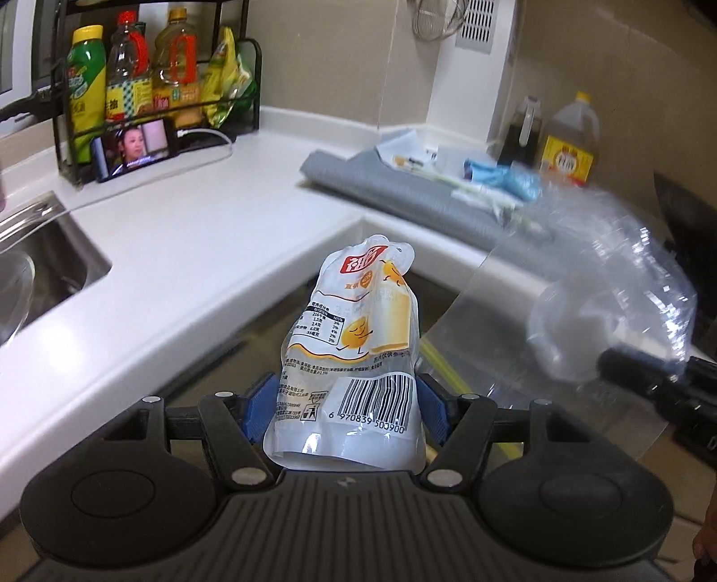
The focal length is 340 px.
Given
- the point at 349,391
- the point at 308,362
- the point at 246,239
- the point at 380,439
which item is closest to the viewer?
the point at 380,439

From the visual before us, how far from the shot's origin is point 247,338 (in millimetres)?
292

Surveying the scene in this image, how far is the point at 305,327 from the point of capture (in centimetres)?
18.2

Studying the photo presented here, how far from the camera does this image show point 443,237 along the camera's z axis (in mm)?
349

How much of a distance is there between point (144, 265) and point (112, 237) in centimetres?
8.5

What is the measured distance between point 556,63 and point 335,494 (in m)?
0.914

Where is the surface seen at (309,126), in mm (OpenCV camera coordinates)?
(-85, -339, 590)

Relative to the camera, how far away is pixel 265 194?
390mm

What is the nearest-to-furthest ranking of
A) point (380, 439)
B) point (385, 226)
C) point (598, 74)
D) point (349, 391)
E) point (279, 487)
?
point (279, 487) → point (380, 439) → point (349, 391) → point (385, 226) → point (598, 74)

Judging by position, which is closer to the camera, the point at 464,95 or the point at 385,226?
the point at 385,226

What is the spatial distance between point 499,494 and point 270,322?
0.285 metres

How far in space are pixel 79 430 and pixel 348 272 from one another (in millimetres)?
207

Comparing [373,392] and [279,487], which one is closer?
[279,487]

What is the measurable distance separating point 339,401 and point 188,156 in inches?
21.58

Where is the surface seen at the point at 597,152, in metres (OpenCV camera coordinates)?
(0.533, -0.321, 0.533)

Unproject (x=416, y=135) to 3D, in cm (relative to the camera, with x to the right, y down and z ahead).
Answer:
(12.6, -32.0, 59.2)

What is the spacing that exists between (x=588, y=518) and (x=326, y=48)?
67.9 cm

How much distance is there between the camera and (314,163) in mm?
383

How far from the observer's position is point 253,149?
550 mm

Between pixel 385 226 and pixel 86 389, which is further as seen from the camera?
pixel 385 226

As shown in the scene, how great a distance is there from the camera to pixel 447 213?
0.337m

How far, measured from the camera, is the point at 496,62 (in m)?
0.522

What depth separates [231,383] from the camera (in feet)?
0.973
